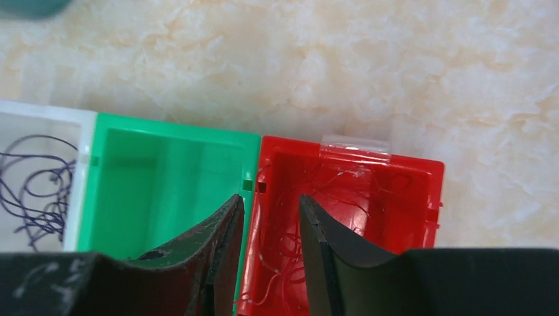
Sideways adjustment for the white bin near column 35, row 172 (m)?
Left by 0.234 metres
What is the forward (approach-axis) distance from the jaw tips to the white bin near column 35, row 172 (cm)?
Around 8.8 centimetres
